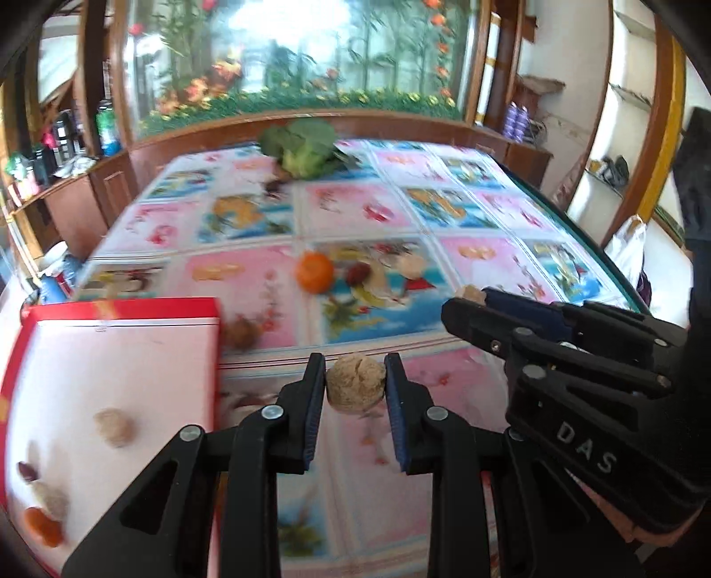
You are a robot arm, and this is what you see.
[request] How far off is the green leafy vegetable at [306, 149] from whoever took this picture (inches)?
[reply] 14.1 inches
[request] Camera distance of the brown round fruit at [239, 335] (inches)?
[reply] 6.8 inches
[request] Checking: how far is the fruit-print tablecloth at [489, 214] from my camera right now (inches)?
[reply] 14.3 inches
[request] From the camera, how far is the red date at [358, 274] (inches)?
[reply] 9.4 inches
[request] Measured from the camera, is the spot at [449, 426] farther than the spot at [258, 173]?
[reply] No
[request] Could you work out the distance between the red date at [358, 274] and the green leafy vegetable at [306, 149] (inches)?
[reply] 9.5 inches
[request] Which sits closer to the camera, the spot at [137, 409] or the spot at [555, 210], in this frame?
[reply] The spot at [137, 409]
